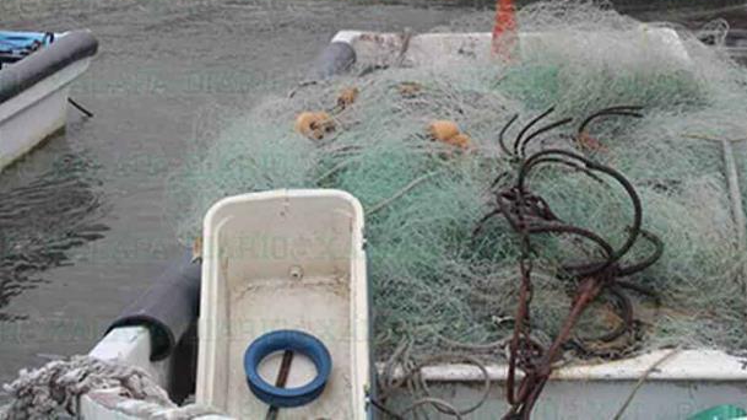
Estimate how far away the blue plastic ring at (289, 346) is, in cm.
416.4
